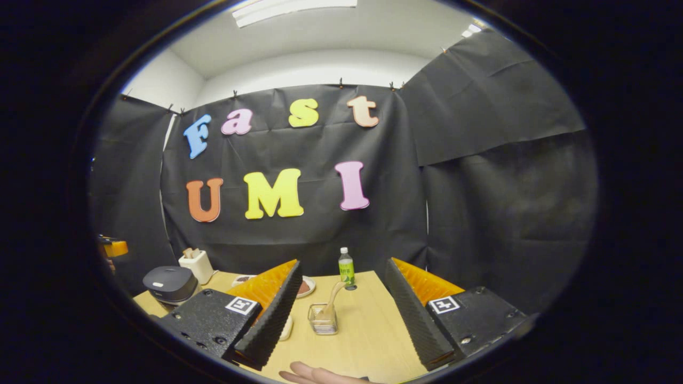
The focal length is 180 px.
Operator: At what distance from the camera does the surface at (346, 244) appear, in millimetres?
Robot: 967 millimetres.
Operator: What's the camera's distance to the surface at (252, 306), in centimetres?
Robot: That's 6.2 centimetres.
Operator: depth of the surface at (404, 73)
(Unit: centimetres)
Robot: 117.4 centimetres from the camera.
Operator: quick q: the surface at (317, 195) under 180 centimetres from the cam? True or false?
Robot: true
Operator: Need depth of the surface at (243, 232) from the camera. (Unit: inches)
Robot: That's 34.9 inches.
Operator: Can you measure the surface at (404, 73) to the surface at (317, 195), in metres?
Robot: About 1.573 metres, straight-line.
